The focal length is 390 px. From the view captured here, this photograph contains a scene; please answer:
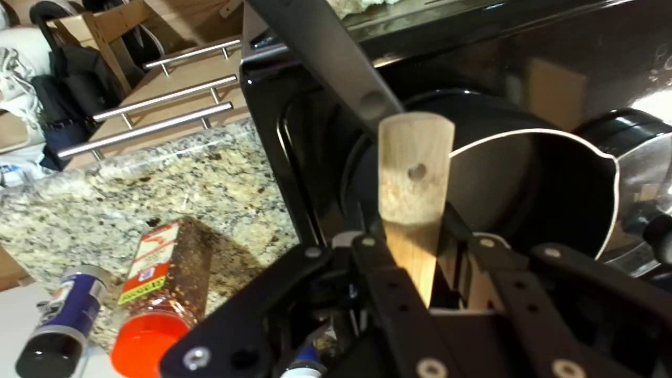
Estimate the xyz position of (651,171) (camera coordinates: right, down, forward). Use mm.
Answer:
(344, -20, 423)

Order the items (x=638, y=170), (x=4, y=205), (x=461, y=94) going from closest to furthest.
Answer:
(x=461, y=94) < (x=4, y=205) < (x=638, y=170)

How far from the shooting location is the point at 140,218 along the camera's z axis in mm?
393

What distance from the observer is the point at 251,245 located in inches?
17.27

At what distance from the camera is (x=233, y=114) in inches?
18.57

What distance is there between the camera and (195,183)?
1.266ft

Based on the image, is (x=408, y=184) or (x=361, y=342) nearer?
(x=361, y=342)

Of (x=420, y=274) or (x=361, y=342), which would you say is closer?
(x=361, y=342)

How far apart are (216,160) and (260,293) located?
0.300 meters

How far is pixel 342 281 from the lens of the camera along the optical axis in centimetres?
11.9

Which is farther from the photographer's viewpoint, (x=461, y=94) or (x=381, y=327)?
(x=461, y=94)

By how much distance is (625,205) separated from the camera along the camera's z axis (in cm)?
44.0

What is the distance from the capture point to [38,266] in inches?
15.62

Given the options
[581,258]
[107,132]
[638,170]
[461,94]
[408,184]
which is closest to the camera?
[581,258]

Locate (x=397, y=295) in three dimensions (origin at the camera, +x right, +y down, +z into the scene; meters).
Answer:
(0.014, 0.026, 0.093)

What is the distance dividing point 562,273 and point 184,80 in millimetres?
736

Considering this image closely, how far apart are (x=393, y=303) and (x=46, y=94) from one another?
2.385 feet

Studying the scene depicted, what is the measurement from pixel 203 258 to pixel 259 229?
6.6cm

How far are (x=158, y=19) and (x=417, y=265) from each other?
111.5cm

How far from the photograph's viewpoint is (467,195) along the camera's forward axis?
15.11 inches

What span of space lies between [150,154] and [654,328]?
38.1cm

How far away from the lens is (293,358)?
0.106m

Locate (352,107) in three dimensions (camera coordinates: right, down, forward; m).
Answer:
(0.008, -0.048, 0.227)
